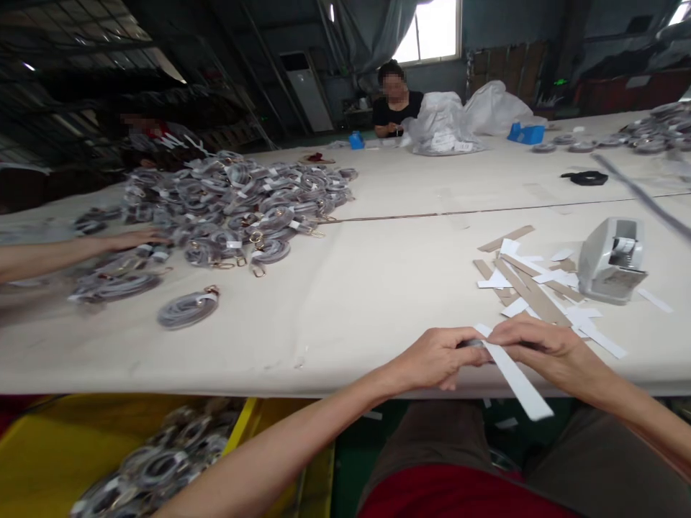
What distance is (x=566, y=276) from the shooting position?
0.36 meters

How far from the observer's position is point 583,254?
368 millimetres

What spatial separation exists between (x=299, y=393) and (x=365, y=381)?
0.22m

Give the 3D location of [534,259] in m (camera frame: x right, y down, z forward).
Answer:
(0.408, 0.001, 0.415)

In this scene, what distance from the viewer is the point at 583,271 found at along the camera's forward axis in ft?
1.12

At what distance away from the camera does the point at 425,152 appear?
1.12 metres

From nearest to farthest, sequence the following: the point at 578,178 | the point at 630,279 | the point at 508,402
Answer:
the point at 630,279 → the point at 578,178 → the point at 508,402

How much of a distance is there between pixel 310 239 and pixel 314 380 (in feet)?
1.54

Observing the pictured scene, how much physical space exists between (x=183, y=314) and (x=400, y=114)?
6.942ft

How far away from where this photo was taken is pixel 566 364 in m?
0.17

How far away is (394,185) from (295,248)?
515mm

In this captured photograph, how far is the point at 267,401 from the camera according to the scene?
24.96 inches

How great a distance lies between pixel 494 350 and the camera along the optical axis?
219mm

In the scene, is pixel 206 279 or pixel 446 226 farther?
pixel 206 279

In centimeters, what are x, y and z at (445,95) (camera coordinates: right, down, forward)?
(46.6, -103.6, 98.4)

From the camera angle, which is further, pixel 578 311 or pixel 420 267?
pixel 420 267

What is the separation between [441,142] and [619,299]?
1134 mm

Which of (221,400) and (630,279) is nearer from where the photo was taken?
(630,279)

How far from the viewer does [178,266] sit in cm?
80.7

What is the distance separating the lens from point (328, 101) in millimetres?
5512

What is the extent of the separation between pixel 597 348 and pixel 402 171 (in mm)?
1050

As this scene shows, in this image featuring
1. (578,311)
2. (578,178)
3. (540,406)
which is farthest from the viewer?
(578,178)

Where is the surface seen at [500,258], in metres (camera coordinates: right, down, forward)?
(0.345, -0.001, 0.447)
